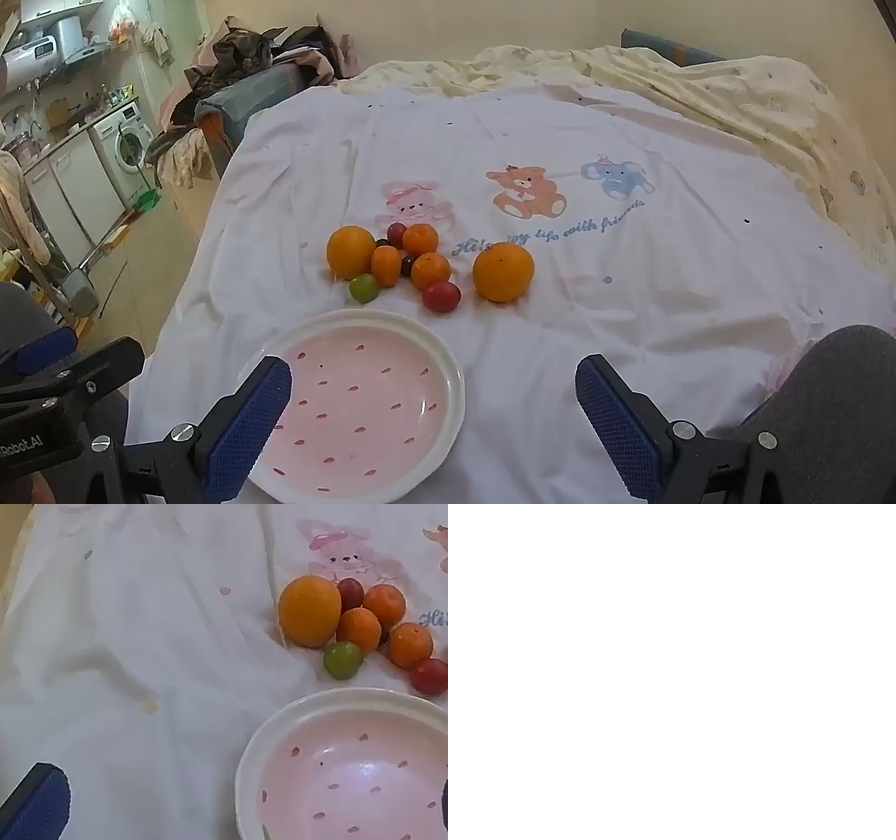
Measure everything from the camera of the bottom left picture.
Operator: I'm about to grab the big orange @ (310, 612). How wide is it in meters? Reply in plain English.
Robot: The real width of the big orange @ (310, 612) is roughly 0.056 metres.
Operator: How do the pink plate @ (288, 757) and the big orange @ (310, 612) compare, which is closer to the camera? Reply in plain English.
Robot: Comparing the pink plate @ (288, 757) and the big orange @ (310, 612), the smaller distance from the camera belongs to the pink plate.
